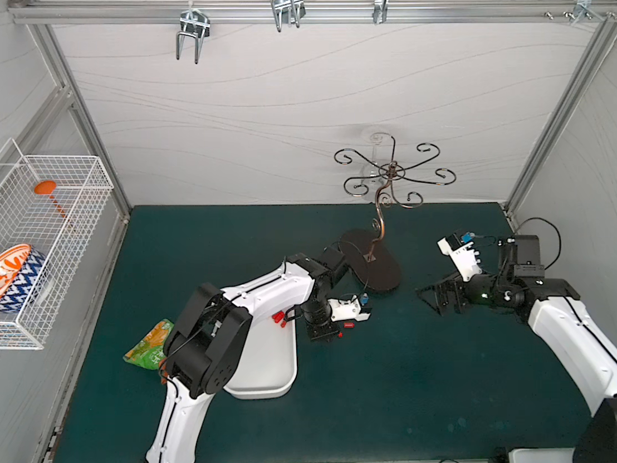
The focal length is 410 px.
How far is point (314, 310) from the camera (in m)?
0.81
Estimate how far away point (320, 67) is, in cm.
93.0
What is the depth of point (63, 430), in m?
0.83
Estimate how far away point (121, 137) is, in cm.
107.2
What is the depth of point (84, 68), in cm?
92.9
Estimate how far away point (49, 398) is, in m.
0.91
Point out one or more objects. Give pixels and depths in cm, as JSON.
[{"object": "orange blue patterned bowl", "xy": [4, 287], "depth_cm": 58.1}, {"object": "looped metal hook", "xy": [289, 6], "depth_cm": 77.9}, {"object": "double prong metal hook", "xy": [195, 23], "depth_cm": 79.4}, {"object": "metal scroll hook stand", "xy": [366, 252], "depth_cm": 108.6}, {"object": "small flat metal hook", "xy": [380, 11], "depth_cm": 79.5}, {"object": "orange spoon in basket", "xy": [47, 187], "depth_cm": 81.2}]
